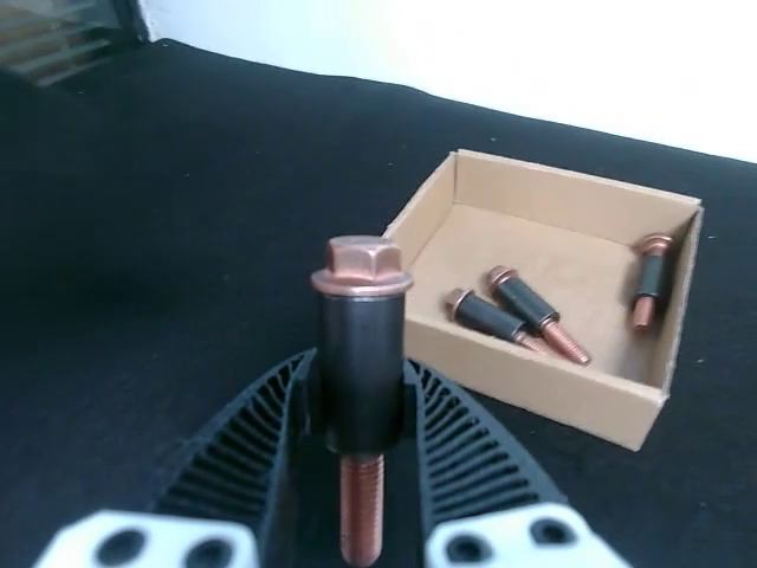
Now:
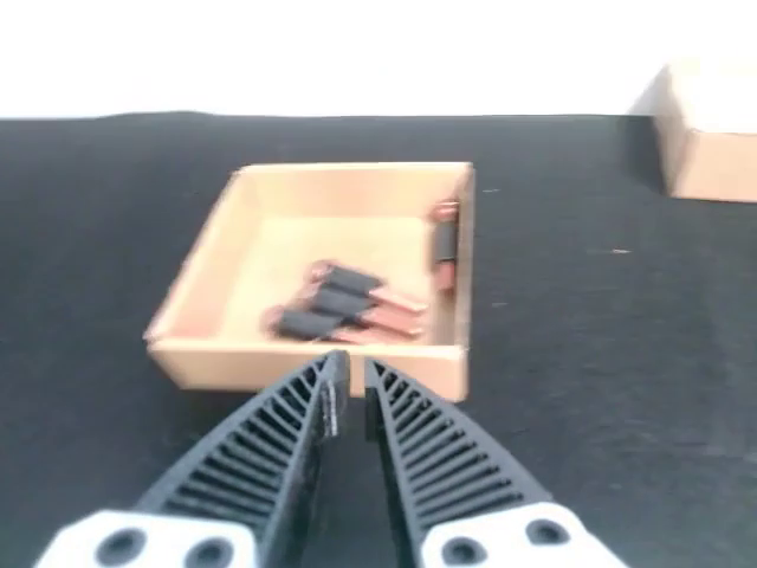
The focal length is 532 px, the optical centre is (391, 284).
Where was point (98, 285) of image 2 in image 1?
[293, 225]
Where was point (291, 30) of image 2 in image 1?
[532, 27]
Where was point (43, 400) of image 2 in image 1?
[227, 312]
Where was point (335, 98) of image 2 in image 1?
[552, 104]
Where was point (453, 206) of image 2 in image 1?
[666, 242]
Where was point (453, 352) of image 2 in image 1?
[653, 393]
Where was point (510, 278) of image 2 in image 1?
[718, 337]
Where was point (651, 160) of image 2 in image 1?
out of view
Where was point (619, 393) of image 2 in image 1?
out of view
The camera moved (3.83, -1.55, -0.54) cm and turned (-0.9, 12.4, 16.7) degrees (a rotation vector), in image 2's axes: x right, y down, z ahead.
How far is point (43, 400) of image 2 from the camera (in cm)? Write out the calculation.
Match in image 1: (227, 312)
Lens distortion: small
Without the rotation = (227, 312) rotated by (0.9, -12.4, -16.7) degrees = (108, 374)
Parallax in x = 108 − 43 = 65 px
Pixels from centre = 108 − 391 = -283 px
Depth = (focal length × move right − pixels from centre × move ahead) ÷ parallax = (532 × 3.83 − (-283) × (-0.54)) ÷ 65 = (2037.56 − 152.82) ÷ 65 = 1884.74 ÷ 65 = 29.0 cm
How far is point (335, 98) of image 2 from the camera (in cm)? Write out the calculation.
Match in image 1: (552, 104)
Lens distortion: small
Without the rotation = (552, 104) rotated by (0.9, -12.4, -16.7) degrees = (377, 79)
Parallax in x = 377 − 335 = 42 px
Pixels from centre = 377 − 391 = -14 px
Depth = (focal length × move right − pixels from centre × move ahead) ÷ parallax = (532 × 3.83 − (-14) × (-0.54)) ÷ 42 = (2037.56 − 7.56) ÷ 42 = 2030 ÷ 42 = 48.3 cm
